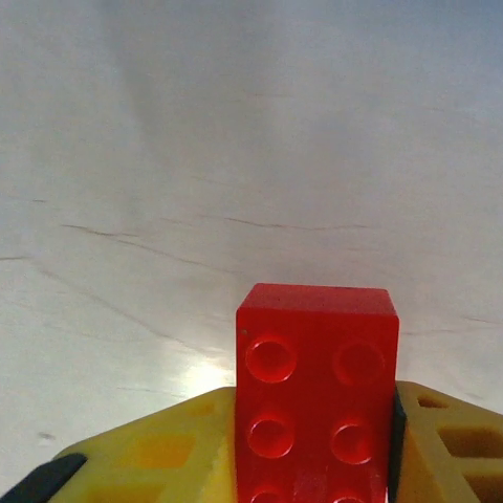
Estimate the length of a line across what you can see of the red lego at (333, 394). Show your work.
Real span ≈ 3.0 cm
Opposite edges: (236, 393), (392, 395)
Apparent span = √((392 − 236)² + (395 − 393)²) = 156 px
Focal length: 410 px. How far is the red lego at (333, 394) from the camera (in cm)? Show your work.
Distance from the camera = focal length × real span / apparent span = 410 × 3.0 / 156 = 7.9 cm
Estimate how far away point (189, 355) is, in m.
0.125
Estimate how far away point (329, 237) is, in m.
0.116
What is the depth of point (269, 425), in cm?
8.0
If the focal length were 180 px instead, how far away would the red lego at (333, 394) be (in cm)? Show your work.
Distance from the camera = focal length × real span / apparent span = 180 × 3.0 / 156 = 3.5 cm
